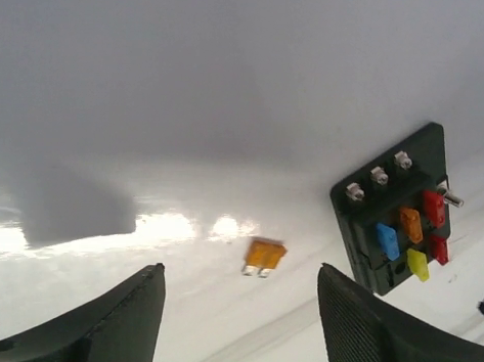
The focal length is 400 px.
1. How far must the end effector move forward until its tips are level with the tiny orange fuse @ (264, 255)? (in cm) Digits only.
3
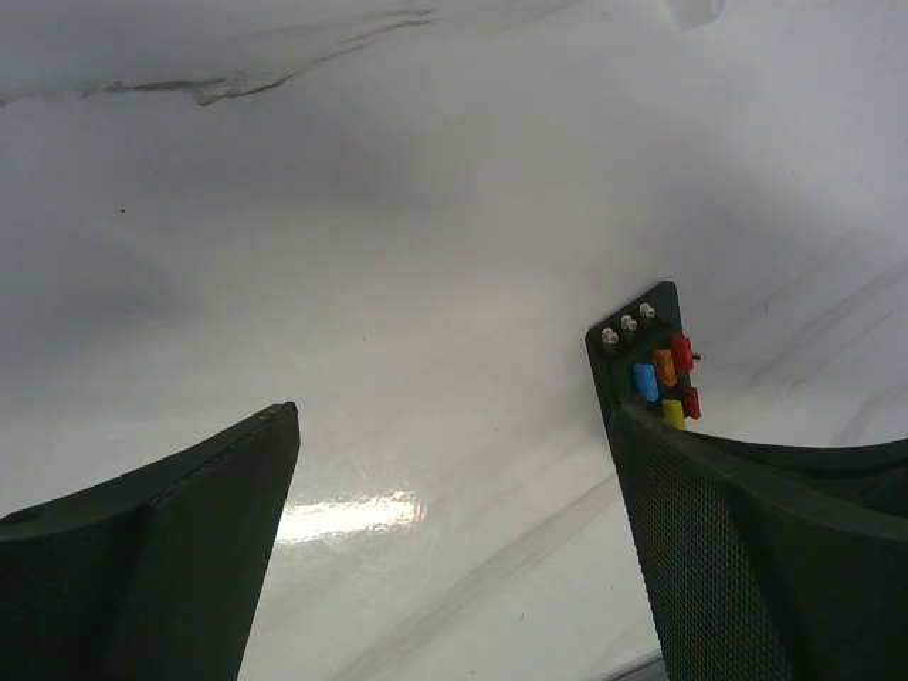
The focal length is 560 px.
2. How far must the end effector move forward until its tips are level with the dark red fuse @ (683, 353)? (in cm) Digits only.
10
